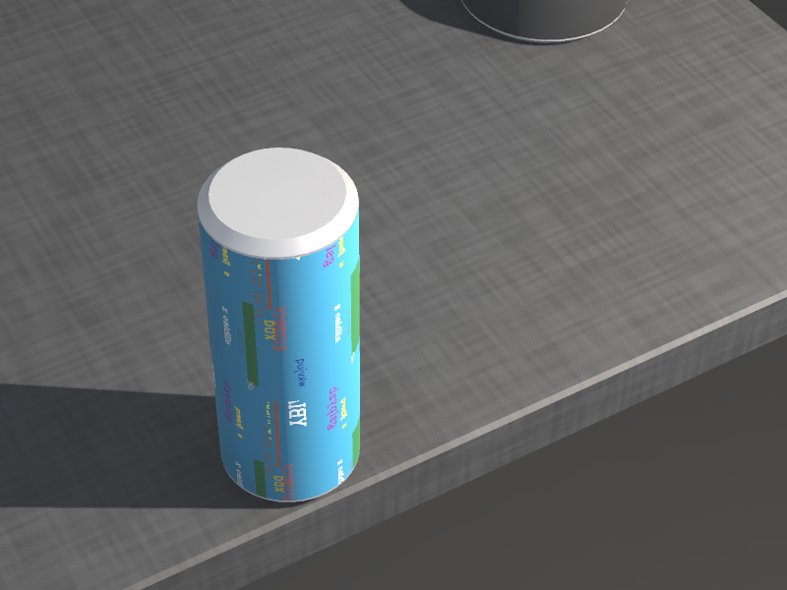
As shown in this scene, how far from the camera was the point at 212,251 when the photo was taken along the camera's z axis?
55.4 centimetres

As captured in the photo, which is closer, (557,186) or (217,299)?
(217,299)

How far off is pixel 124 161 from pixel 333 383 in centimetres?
22.3

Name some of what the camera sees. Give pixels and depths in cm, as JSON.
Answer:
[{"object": "can", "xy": [283, 320], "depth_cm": 56.3}]

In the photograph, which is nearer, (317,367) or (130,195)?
(317,367)

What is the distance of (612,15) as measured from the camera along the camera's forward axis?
2.750ft

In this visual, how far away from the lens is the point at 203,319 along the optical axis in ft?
2.308

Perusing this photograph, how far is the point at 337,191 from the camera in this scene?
0.559 meters

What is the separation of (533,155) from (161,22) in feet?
0.670

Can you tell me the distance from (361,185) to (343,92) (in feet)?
0.217

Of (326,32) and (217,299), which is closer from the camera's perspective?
(217,299)

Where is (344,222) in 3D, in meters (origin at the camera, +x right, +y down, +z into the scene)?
(-0.016, -0.023, 0.552)

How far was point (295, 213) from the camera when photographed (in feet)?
1.809

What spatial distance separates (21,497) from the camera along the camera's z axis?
63.8cm

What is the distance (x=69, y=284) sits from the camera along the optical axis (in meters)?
0.717

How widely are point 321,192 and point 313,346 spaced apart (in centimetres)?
5.4

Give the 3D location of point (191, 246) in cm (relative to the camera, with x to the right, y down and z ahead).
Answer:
(-8.7, -2.1, 73.4)

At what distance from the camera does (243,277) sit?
1.812ft
